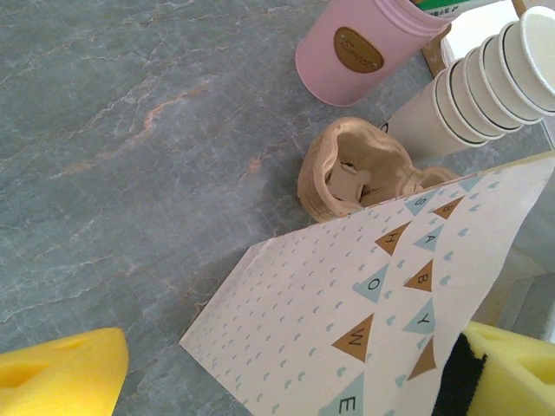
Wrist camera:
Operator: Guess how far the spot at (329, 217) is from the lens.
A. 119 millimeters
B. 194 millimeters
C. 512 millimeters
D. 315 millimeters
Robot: D.
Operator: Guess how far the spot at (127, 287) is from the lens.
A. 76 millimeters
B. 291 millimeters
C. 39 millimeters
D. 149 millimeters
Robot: B.
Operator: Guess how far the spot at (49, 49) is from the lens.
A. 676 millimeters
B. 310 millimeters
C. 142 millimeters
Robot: B.
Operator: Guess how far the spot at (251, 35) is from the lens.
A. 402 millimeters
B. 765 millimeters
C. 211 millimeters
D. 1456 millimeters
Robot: A.
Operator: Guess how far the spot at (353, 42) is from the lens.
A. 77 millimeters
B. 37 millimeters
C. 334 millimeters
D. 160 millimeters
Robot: C.
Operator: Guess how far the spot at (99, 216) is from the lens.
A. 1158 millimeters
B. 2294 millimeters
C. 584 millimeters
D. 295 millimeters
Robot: D.
